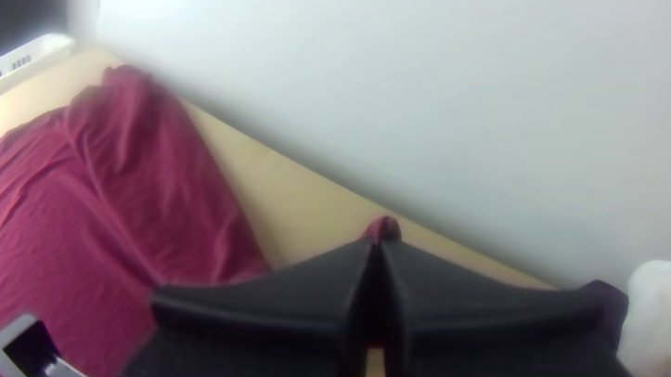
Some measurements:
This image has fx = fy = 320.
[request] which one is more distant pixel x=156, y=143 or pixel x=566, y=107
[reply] Pixel x=156, y=143 is more distant.
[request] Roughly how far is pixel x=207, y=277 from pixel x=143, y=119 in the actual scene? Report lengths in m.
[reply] My estimate is 0.264 m.
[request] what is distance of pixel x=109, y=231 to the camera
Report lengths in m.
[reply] About 0.262 m from the camera.
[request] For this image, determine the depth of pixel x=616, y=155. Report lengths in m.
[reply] That's 0.301 m.
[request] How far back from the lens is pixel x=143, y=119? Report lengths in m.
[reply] Estimated at 0.391 m.
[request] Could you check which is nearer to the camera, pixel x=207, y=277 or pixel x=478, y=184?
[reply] Pretty sure it's pixel x=207, y=277.
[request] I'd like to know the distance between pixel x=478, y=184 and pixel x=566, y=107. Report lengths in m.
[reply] 0.171 m
